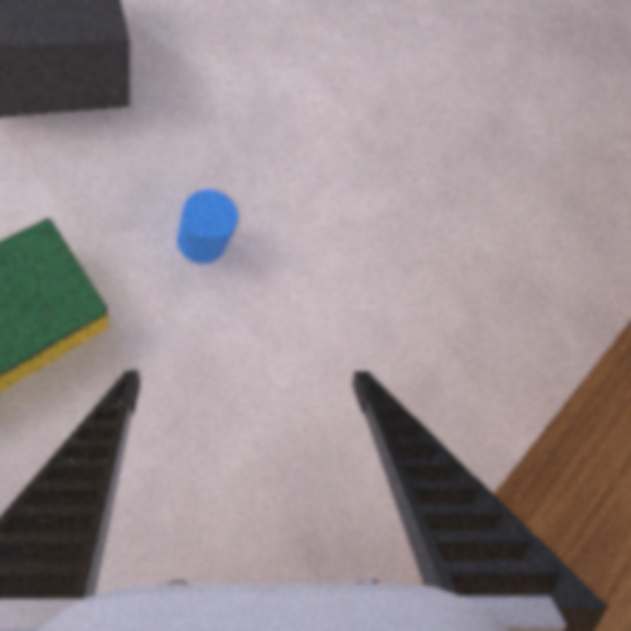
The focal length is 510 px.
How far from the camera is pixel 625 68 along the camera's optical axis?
48.7 cm

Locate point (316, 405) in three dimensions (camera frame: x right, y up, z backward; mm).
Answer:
(-4, -47, -304)

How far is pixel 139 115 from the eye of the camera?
31.2 cm

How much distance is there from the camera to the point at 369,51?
39.5cm

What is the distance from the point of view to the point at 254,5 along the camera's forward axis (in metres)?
0.37

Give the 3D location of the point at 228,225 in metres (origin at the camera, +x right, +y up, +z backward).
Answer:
(-0.051, 0.051, -0.273)

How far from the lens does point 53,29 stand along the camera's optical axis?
0.24 metres

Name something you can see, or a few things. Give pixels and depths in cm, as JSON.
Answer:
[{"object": "box", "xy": [41, 17], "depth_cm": 24.1}, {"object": "cylinder", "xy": [206, 225], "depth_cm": 26.8}]

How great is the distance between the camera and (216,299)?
29.9cm

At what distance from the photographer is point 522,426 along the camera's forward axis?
347 millimetres

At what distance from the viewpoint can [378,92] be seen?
0.39 meters
